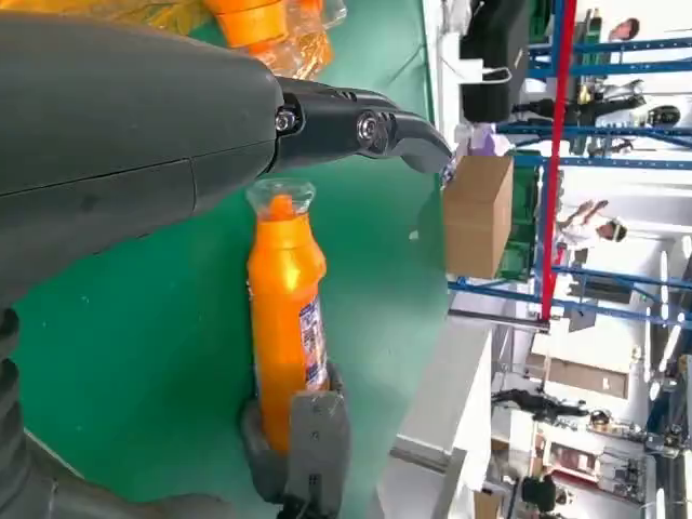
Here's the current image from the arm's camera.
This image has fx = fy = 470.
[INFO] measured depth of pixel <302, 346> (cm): 42.1
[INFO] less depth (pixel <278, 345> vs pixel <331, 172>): pixel <278, 345>
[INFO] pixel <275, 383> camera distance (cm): 42.5
